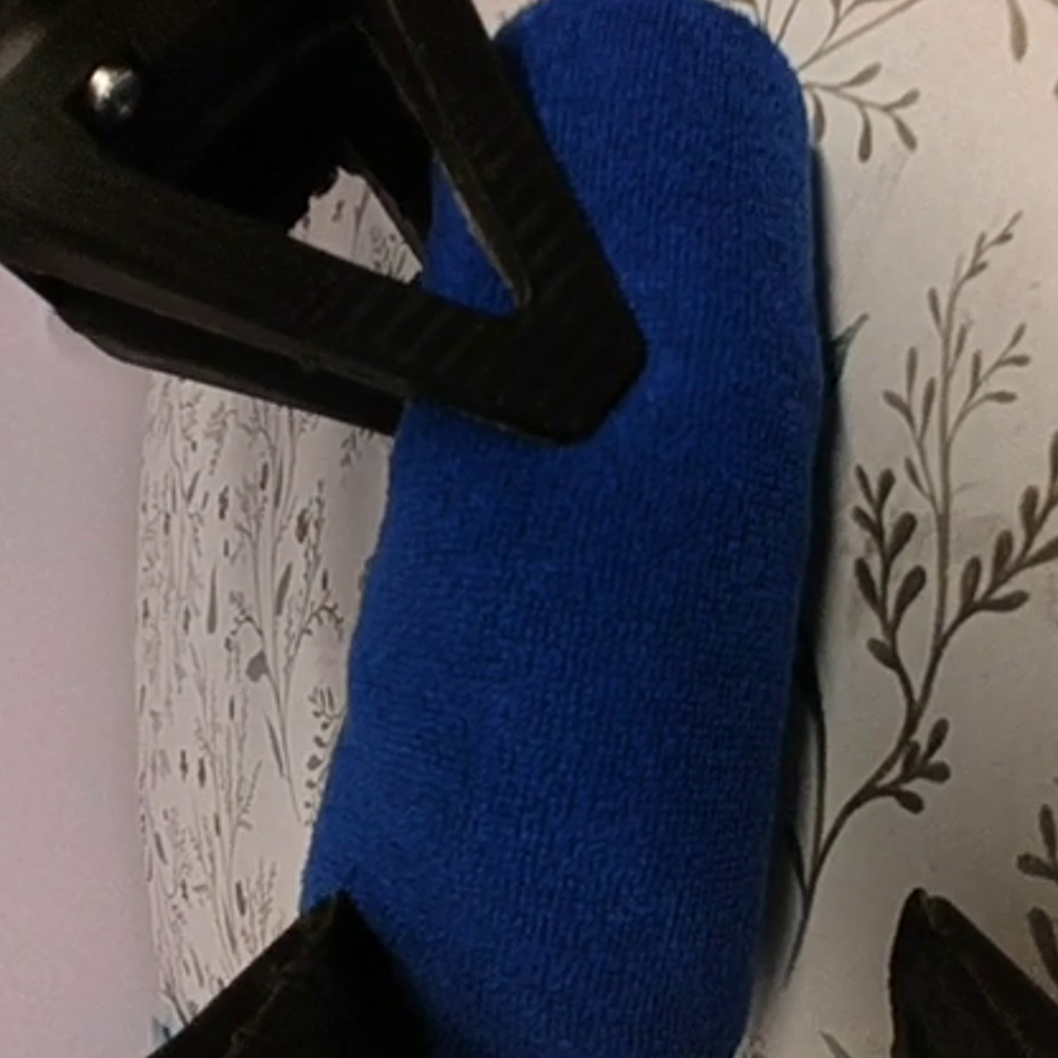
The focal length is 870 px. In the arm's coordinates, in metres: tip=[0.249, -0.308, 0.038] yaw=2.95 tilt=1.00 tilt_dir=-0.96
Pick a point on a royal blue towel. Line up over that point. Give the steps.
Royal blue towel: at (548, 810)
Spot straight below the gripper: (631, 945)
Error right in the image ≈ 0.001 m
Error up in the image ≈ 0.019 m
Image right, in the arm's axes = (cos(yaw), sin(yaw)) = (cos(2.95), sin(2.95)) = (-0.982, 0.190)
Image up, in the arm's axes = (-sin(yaw), cos(yaw)) = (-0.190, -0.982)
Move = error right × image right + error up × image up = 0.001 × (-0.982, 0.190) + 0.019 × (-0.190, -0.982) = (-0.005, -0.018) m
New position = tip + move = (0.249, -0.308) + (-0.005, -0.018) = (0.244, -0.326) m
Distance to move = √((-0.005)² + (-0.018)²) = 0.019 m
Already lined up (within 0.02 m)? 0.019 < 0.02, so yes
